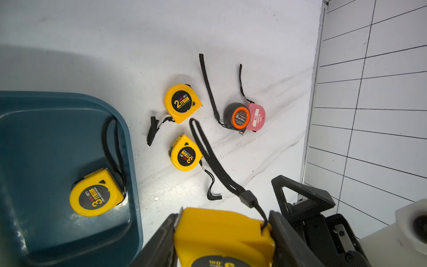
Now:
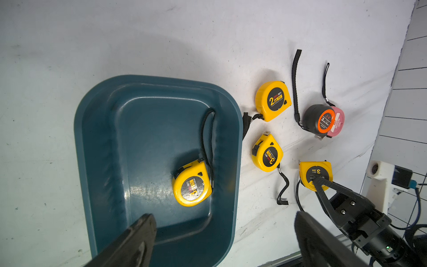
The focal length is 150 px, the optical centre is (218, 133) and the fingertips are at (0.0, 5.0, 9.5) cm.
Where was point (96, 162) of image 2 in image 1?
out of view
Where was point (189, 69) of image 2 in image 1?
[78, 78]
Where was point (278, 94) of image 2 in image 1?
[184, 96]
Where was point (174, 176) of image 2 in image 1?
[72, 187]
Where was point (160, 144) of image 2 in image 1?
[53, 156]
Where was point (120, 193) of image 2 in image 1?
[6, 213]
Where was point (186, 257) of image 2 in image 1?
out of view
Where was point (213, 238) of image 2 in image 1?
[132, 246]
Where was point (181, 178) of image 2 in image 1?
[77, 189]
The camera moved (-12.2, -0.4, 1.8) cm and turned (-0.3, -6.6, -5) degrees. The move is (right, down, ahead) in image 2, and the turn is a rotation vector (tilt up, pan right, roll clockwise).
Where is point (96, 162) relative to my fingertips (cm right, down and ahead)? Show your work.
Same point in image 1: out of view, so can't triangulate
Depth ≈ 15.2 cm
Right of the camera = (x − centre x) × depth / focal length = (96 − 218) × 15.2 / 150 = -12.4 cm
Down from the camera = (y − centre y) × depth / focal length = (162 − 133) × 15.2 / 150 = 2.9 cm
Offset = (right, down, depth) − fingertips = (-12.4, 2.9, 15.2) − (0.0, 5.0, 9.5) = (-12.4, -2.1, 5.7) cm
Between the fingers? no
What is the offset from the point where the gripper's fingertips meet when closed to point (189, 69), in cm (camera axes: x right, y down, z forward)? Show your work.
Same point in image 1: (78, 78)
Lens distortion: small
Corrected for the turn = (78, 78) rotated by (0.3, 6.6, 5) degrees = (112, 72)
Shift in x = 112 − 189 = -77 px
Pixels from centre = 112 − 218 = -106 px
Depth = (focal length × move right − pixels from centre × move ahead) / shift = (150 × (-12.2) − (-106) × 1.8) / (-77) = (-1830 − (-190.8)) / (-77) = -1639.2 / (-77) = 21.3 cm
Right of the camera ≈ -4.0 cm
Down from the camera ≈ -8.6 cm
Offset = (right, down, depth) − fingertips = (-4.0, -8.6, 21.3) − (0.0, 5.0, 9.5) = (-4.0, -13.6, 11.8) cm
Between the fingers? no
